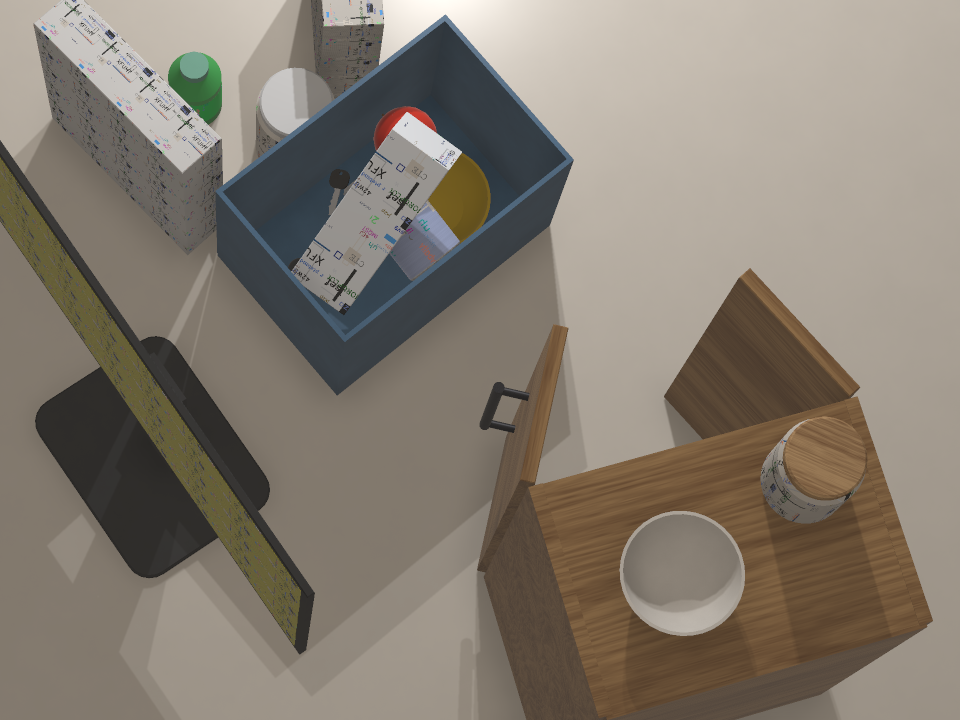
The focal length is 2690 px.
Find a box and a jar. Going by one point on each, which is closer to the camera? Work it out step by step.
Box: at (375, 212), depth ≈ 269.6 cm
Jar: at (814, 469), depth ≈ 228.6 cm
Compare the depths: 228.6 < 269.6
Closer to the camera: jar
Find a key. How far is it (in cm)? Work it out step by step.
Pixel: (338, 186)
Edges: (330, 214), (341, 170)
Size in pixels = √((341 − 330)² + (214 − 170)²) = 45 px
Real size ≈ 4.9 cm
Distance = focal length × real size / size in pixels = 2690 × 4.9 / 45 = 292.9 cm
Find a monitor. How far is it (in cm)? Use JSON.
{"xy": [168, 437], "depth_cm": 253.1}
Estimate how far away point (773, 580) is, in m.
2.366
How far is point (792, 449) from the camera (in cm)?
228.9
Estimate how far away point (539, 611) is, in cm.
249.4
